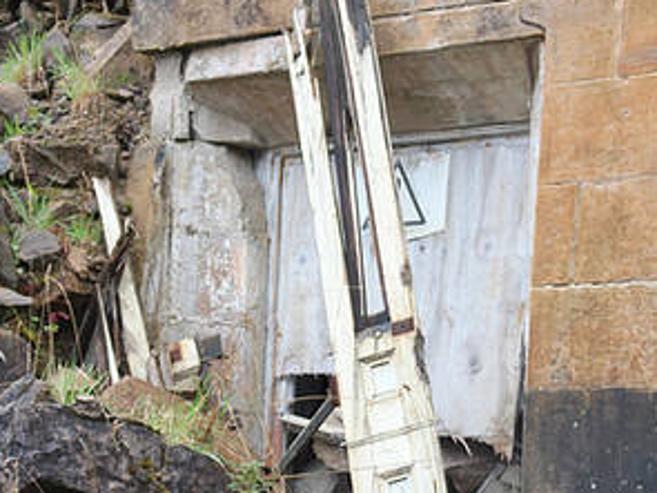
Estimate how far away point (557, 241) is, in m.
4.352
